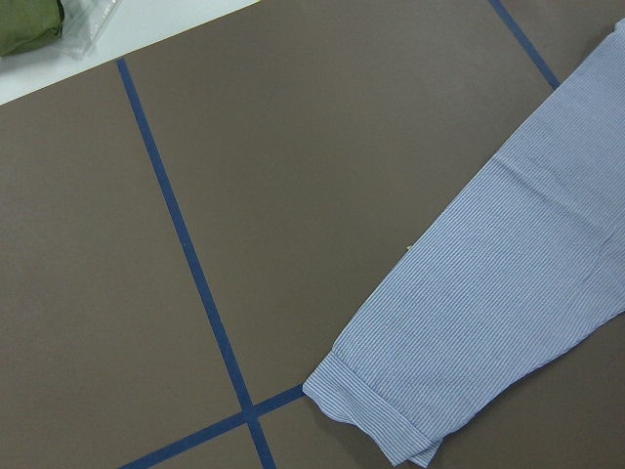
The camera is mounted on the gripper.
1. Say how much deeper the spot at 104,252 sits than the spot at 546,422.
Around 6.3 centimeters deeper.
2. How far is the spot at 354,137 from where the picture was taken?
It's 45.5 centimeters away.
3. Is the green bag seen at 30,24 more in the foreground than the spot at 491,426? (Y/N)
N
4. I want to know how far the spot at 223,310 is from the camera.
It's 41.1 centimeters away.
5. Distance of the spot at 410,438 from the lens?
Somewhere near 36.5 centimeters.
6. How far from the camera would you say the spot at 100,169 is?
I'd say 46.0 centimeters.
